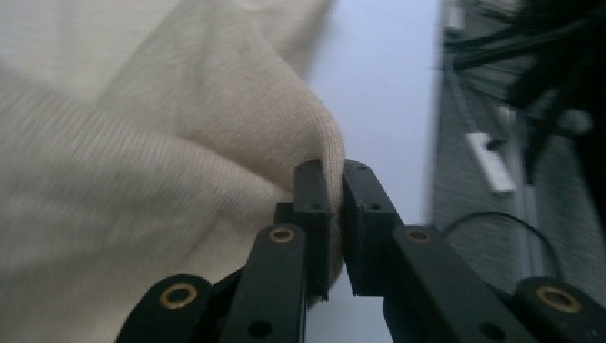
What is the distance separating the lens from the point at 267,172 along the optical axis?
0.14 m

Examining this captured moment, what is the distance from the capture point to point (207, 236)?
0.423 feet

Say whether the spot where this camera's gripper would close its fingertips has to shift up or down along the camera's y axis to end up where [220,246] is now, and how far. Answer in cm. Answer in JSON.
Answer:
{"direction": "down", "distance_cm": 2.4}

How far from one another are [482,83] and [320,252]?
140.4 centimetres

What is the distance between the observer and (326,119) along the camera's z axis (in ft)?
0.39

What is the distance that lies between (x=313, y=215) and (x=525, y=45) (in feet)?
4.20

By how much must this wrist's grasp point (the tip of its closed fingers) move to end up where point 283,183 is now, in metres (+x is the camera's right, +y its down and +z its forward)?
(-0.017, -0.001, 0.022)

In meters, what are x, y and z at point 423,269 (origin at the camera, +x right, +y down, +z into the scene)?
(0.024, 0.019, 0.061)

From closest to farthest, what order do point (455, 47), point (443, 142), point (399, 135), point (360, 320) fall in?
1. point (360, 320)
2. point (399, 135)
3. point (443, 142)
4. point (455, 47)

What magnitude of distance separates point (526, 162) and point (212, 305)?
126.6 centimetres

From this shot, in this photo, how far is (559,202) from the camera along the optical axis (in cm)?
102.8

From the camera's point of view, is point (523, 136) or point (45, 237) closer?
point (45, 237)

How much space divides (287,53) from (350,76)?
45 mm

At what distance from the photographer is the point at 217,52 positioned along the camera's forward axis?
171 mm

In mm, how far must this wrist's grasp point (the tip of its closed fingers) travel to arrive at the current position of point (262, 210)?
32

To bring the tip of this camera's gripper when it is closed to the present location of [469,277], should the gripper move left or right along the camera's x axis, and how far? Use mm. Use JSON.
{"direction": "right", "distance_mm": 23}

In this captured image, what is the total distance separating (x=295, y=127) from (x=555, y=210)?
3.993 ft

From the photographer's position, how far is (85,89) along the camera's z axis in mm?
163

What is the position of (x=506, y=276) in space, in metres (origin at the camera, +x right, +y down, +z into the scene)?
(0.572, 0.296, 0.864)

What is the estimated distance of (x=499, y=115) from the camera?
3.810 feet

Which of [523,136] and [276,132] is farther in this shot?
[523,136]

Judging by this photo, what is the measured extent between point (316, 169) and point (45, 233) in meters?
0.10

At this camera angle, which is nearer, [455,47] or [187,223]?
[187,223]

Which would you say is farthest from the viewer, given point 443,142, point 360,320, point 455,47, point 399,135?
point 455,47

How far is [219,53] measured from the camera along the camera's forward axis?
17.1 cm

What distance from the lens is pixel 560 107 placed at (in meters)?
1.05

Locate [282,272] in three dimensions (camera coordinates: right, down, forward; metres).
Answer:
(-0.004, 0.020, 0.060)
